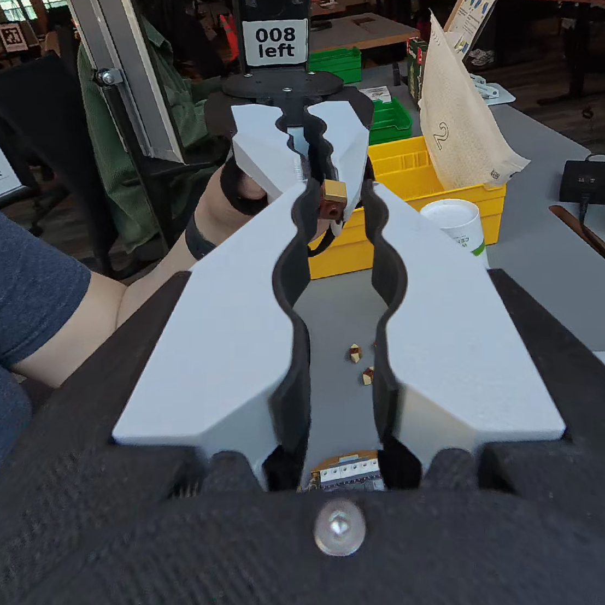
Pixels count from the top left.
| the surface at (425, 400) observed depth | 7 cm |
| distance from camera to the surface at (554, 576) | 5 cm |
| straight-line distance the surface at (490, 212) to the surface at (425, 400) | 54 cm |
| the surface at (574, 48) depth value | 262 cm |
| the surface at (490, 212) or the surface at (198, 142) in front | The surface at (490, 212) |
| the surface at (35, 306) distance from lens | 40 cm |
